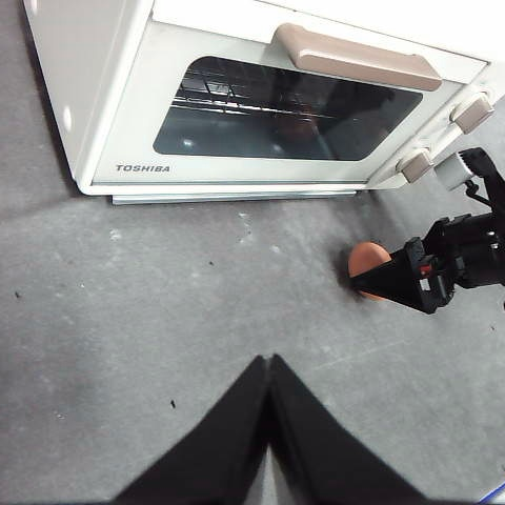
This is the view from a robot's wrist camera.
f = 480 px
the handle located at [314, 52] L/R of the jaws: Right
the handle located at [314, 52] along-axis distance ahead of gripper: 186 millimetres
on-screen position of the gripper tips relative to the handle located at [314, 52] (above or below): Below
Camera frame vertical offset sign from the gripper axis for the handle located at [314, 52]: Up
